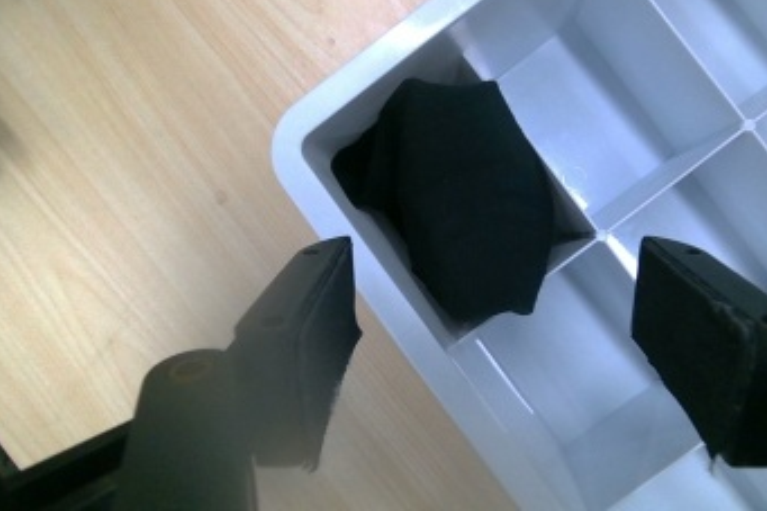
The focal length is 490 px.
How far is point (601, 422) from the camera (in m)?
0.210
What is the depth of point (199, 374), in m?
0.065
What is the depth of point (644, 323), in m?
0.096
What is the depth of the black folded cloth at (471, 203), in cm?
14.8
